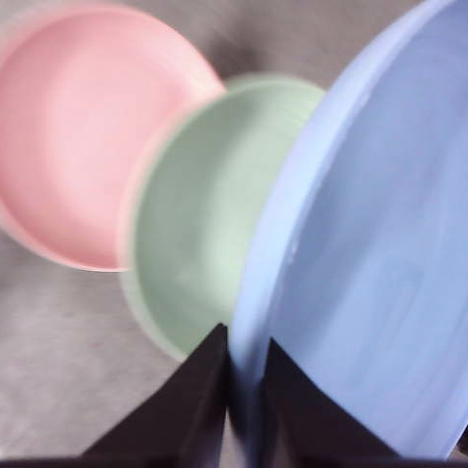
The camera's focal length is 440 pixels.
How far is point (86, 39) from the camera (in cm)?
34.6
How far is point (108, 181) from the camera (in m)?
0.363
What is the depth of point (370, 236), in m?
0.176
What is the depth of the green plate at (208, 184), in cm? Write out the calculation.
Real size ≈ 16.7 cm
Edges: (152, 338), (259, 76)
Size in pixels = √((259 − 152)² + (338 − 76)²) = 283 px
Depth = focal length × real size / size in pixels = 440 × 16.7 / 283 = 26.0 cm
